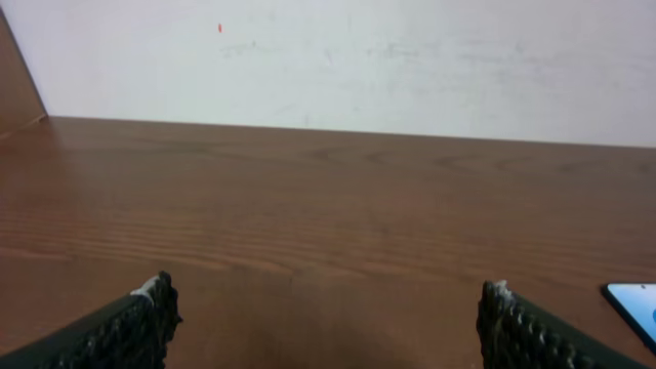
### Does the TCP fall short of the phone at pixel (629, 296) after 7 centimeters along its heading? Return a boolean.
true

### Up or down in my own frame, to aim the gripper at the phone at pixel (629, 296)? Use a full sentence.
In the end effector's frame, pointing straight at the phone at pixel (629, 296) requires the gripper to move down.

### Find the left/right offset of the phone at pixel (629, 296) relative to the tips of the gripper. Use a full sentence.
The off-center distance of the phone at pixel (629, 296) from the gripper centerline is 270 millimeters to the right.

